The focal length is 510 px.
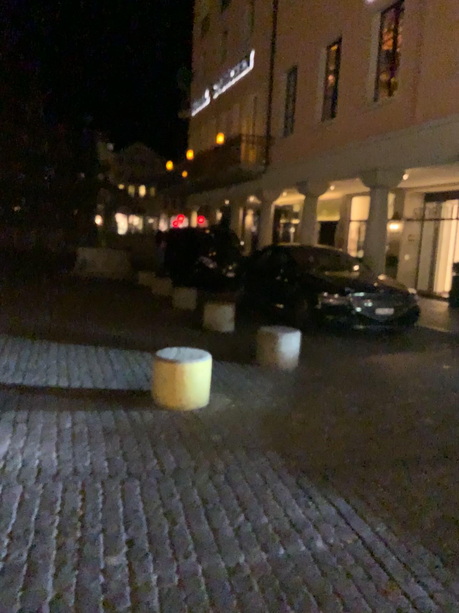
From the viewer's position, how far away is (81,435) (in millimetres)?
3600

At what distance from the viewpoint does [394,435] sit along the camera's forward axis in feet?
13.1

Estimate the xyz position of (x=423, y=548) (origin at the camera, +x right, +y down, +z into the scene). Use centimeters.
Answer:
(94, 120, 250)

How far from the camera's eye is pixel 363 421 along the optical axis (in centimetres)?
425

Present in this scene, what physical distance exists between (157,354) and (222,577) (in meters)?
2.36

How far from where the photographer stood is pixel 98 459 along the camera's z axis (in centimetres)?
325

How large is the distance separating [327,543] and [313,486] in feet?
2.03

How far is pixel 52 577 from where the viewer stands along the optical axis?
212 centimetres

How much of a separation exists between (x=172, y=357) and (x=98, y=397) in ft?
2.42

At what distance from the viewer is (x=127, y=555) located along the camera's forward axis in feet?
7.52

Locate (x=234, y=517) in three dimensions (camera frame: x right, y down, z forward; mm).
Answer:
(30, 1125, 2668)

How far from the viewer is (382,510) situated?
2.86 m

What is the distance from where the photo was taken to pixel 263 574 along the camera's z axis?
2209mm

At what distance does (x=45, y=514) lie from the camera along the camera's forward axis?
258 centimetres

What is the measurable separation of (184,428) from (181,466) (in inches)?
25.7

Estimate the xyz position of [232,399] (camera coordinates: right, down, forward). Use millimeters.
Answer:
(30, 889, 4578)
